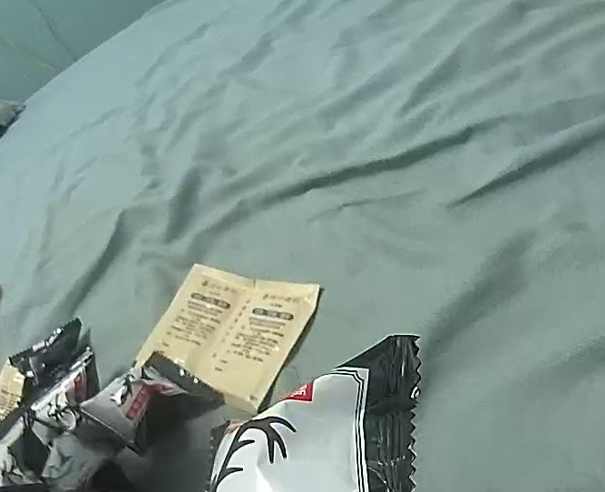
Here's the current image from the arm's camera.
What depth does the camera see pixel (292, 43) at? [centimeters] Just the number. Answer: 51.9
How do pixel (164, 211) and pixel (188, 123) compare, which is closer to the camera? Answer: pixel (164, 211)
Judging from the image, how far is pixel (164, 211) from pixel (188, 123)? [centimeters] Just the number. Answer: 13.3
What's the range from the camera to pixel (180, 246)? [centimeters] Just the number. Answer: 36.2
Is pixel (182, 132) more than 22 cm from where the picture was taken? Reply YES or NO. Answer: YES
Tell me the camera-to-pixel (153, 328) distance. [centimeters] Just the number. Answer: 32.2
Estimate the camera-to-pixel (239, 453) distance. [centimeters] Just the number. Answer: 9.5
